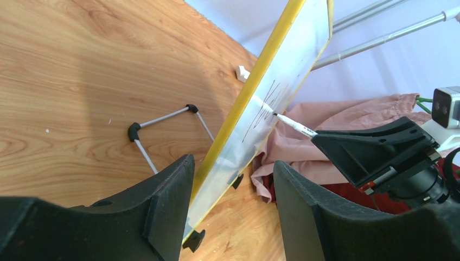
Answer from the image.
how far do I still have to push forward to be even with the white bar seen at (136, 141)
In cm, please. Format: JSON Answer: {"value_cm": 9}
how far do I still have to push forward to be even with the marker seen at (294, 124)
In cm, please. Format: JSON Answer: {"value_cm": 13}
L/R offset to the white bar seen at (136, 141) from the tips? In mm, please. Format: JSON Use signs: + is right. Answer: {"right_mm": -120}
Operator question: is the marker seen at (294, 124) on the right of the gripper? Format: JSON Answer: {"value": true}
